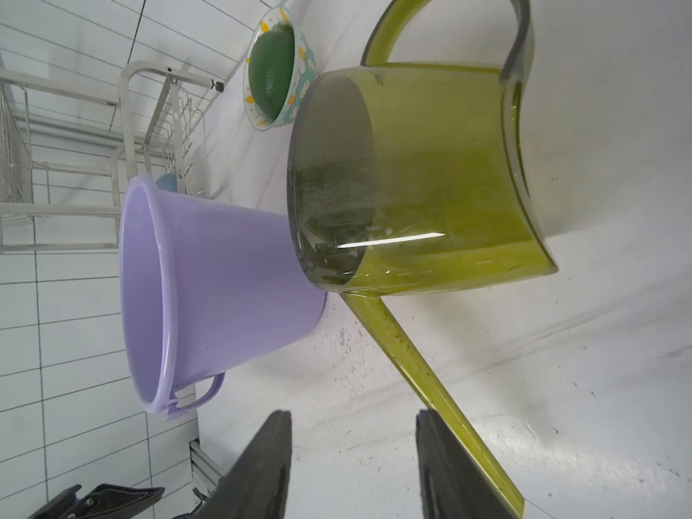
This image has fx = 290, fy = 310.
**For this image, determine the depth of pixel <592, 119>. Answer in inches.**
Maybe 6.9 inches.

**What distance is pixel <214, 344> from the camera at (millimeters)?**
The depth is 251 millimeters.

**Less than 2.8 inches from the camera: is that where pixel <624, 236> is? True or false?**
false

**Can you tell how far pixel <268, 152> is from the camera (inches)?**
I'd estimate 17.7 inches.

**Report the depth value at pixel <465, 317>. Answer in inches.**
9.3 inches from the camera.

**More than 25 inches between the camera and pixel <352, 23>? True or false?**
false

